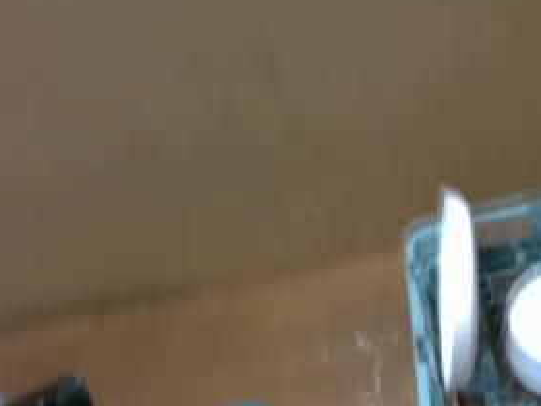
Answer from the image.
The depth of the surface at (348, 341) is 72.4 cm.
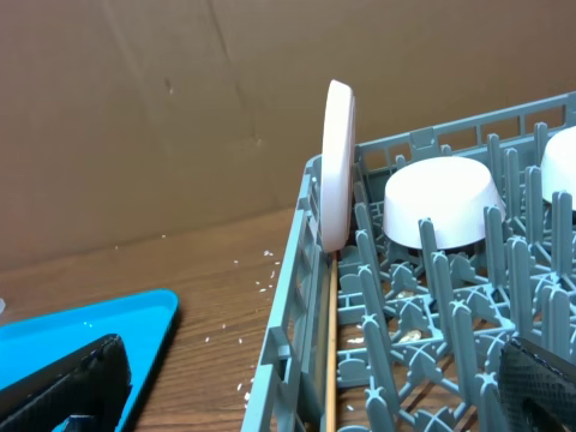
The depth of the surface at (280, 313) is 24.3 cm.
